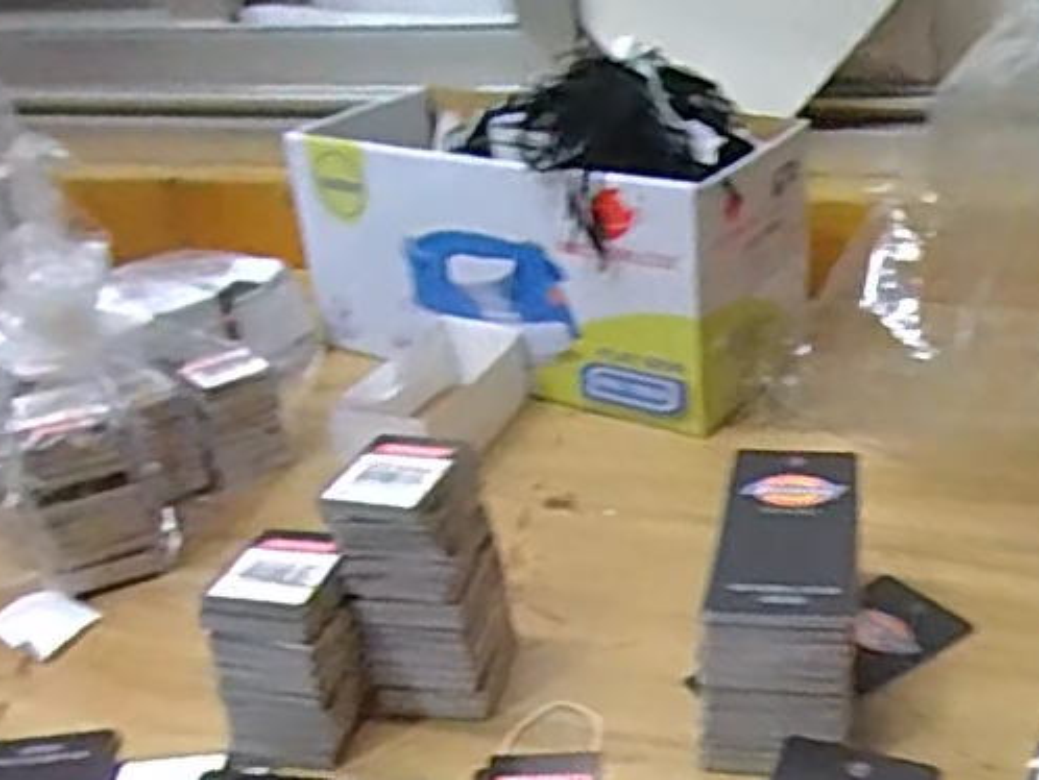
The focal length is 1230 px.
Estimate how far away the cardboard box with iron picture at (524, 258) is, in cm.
70.5
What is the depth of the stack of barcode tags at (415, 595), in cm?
45.4
